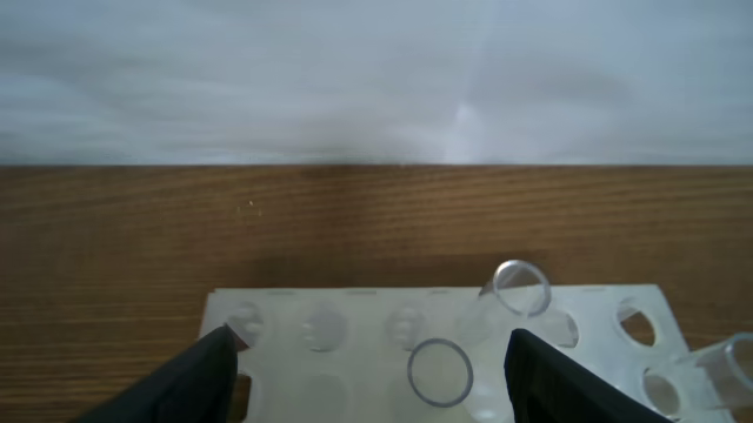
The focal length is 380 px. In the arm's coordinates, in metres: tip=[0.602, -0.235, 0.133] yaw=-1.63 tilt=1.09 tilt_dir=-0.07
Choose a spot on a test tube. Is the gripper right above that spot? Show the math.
Test tube: pixel (701, 381)
Going straight down, the gripper lands at: (367, 389)
Error right in the picture ≈ 0.119 m
Error up in the picture ≈ 0.006 m
Picture right, in the arm's axes = (cos(yaw), sin(yaw)) = (cos(-1.63), sin(-1.63)) = (-0.059, -0.998)
Picture up, in the arm's axes = (-sin(yaw), cos(yaw)) = (0.998, -0.059)
Move = error right × picture right + error up × picture up = 0.119 × (-0.059, -0.998) + 0.006 × (0.998, -0.059) = (-0.001, -0.119) m
New position = tip + move = (0.602, -0.235) + (-0.001, -0.119) = (0.601, -0.354) m
Distance to move = √((-0.001)² + (-0.119)²) = 0.119 m
Lined up (within 0.02 m)? 0.119 ≥ 0.02, so no
